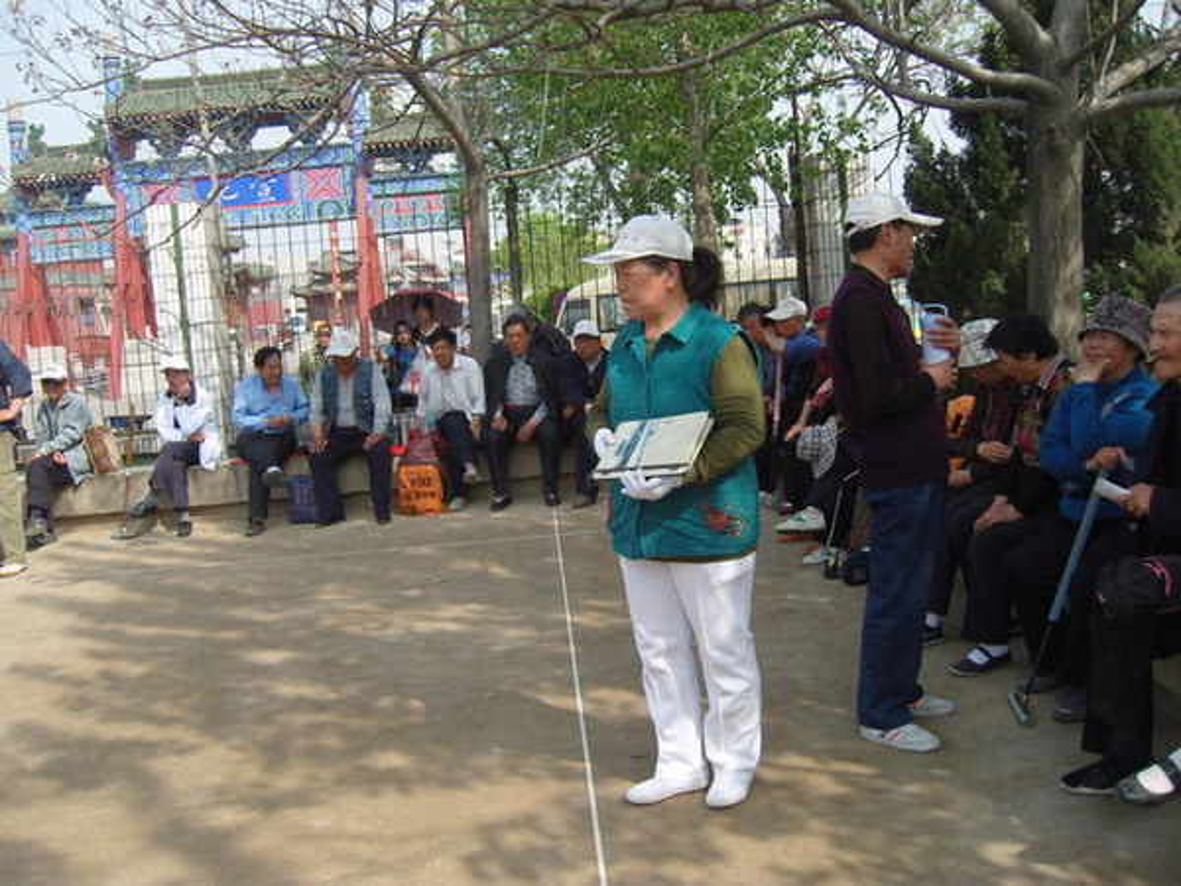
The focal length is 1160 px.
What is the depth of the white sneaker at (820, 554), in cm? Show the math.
Edge pixels: (803, 556), (839, 555)
Actual span across the line of sight ≈ 18.4 cm
Span in pixels = √((839 − 803)² + (556 − 555)²) = 36 px
Depth = focal length × actual span ÷ span in pixels = 1160 × 18.4 ÷ 36 = 592.9 cm
